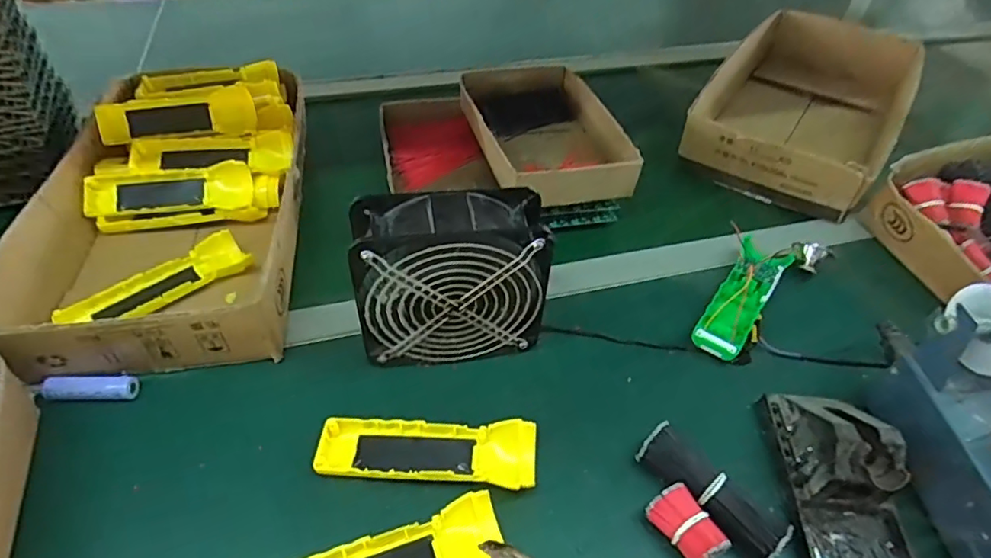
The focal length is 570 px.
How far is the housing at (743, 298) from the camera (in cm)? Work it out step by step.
Edges: (787, 253), (728, 361)
Actual size ≈ 12.0 cm
Apparent size = √((787 − 728)² + (361 − 253)²) = 123 px
Depth = focal length × actual size / apparent size = 570 × 12.0 / 123 = 55.6 cm
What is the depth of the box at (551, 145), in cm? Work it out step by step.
Edges: (481, 149), (639, 150)
Actual size ≈ 18.1 cm
Apparent size = √((639 − 481)² + (150 − 149)²) = 158 px
Depth = focal length × actual size / apparent size = 570 × 18.1 / 158 = 65.3 cm
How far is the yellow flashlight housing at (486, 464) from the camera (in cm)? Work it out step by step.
Edges: (314, 453), (536, 454)
Actual size ≈ 16.8 cm
Apparent size = √((536 − 314)² + (454 − 453)²) = 222 px
Depth = focal length × actual size / apparent size = 570 × 16.8 / 222 = 43.1 cm
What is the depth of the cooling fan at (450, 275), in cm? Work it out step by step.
Edges: (348, 265), (551, 265)
Actual size ≈ 16.3 cm
Apparent size = 551 − 348 = 203 px
Depth = focal length × actual size / apparent size = 570 × 16.3 / 203 = 45.8 cm
